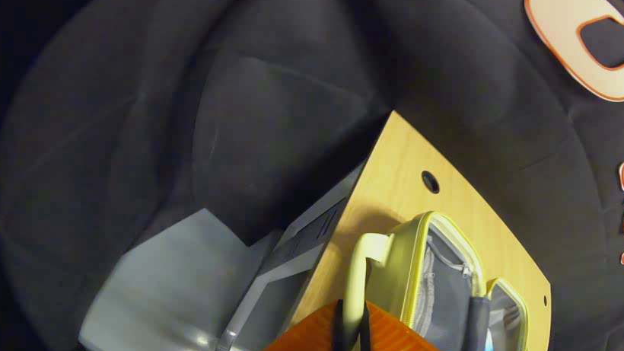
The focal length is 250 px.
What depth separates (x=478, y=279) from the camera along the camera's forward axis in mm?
273

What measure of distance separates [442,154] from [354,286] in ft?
1.892

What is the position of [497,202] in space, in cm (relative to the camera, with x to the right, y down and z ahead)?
(54.9, 8.0, 57.0)

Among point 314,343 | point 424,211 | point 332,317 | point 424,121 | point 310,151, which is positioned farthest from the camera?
point 310,151

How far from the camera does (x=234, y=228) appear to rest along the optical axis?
89.8 cm

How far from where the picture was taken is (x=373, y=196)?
0.358 metres

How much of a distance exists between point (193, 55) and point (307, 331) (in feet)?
1.719

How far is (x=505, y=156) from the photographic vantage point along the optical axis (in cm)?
44.6

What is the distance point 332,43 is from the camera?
0.447m

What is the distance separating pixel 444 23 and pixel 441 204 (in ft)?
1.372

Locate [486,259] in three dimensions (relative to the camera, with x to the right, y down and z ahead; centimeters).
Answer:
(42.2, 22.6, 44.8)

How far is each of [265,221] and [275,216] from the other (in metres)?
0.048

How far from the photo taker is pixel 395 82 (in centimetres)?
48.7

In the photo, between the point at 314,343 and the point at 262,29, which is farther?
the point at 262,29

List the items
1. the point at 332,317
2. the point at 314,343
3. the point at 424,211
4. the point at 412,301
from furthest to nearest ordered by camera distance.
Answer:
the point at 424,211, the point at 412,301, the point at 332,317, the point at 314,343

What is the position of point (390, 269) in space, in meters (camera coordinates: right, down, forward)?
(0.071, 0.098, 0.199)

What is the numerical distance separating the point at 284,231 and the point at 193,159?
0.556 meters

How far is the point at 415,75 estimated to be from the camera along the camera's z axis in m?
0.444

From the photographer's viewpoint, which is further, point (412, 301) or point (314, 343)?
point (412, 301)

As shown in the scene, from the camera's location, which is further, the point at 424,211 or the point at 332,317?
the point at 424,211

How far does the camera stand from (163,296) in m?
0.716

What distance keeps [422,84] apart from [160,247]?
1.081m

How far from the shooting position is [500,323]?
30.9 cm
